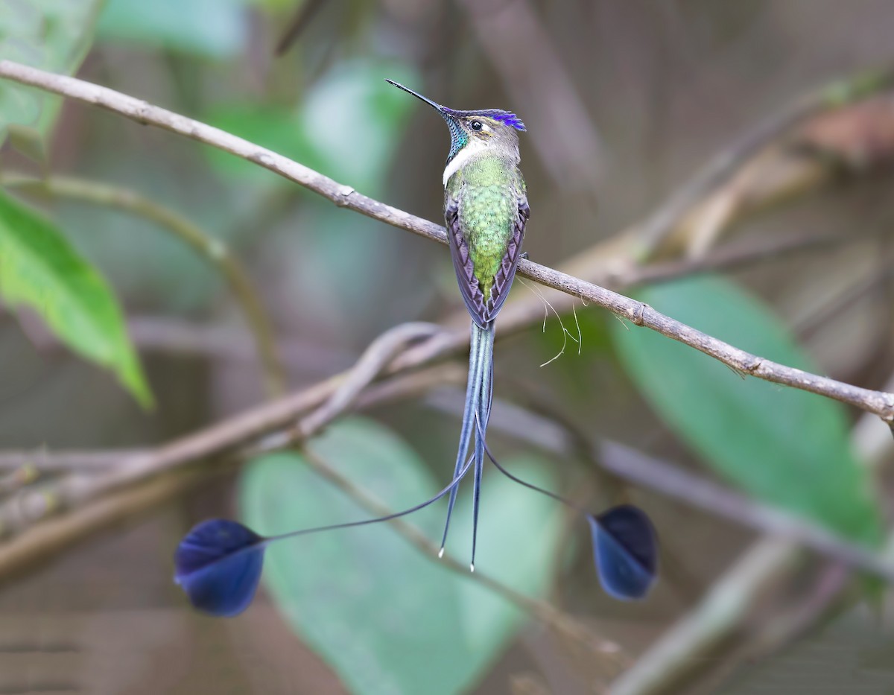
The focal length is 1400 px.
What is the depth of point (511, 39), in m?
0.780
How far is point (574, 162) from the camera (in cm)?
76.2
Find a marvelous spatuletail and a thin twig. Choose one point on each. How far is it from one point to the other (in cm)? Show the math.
Marvelous spatuletail: pixel (483, 290), depth ~ 36.1 cm
Thin twig: pixel (462, 567), depth ~ 52.0 cm
Offset across the image ~ 9.7 cm
Depth offset = 52.0 - 36.1 = 15.9 cm
Total distance = sqrt(offset across the image**2 + depth offset**2) = sqrt(9.7**2 + 15.9**2) = 18.6 cm
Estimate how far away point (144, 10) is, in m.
0.676
